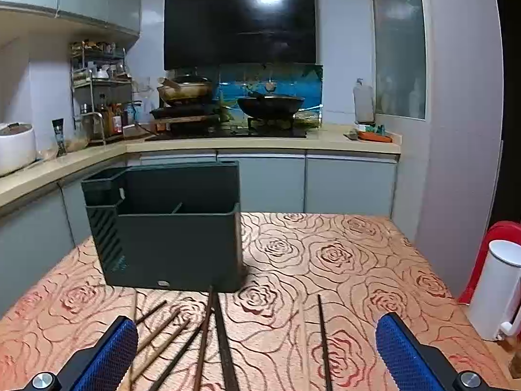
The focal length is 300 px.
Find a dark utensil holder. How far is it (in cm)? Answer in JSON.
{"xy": [173, 243], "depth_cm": 36.8}
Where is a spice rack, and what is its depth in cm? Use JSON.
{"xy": [98, 86], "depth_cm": 130.6}
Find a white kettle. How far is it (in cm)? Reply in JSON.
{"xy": [503, 289], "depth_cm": 49.6}
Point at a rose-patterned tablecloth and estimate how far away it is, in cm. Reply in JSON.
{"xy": [356, 257], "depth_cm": 47.5}
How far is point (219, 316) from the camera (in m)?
0.347
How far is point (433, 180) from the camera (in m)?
0.842
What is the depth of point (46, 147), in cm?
110.6
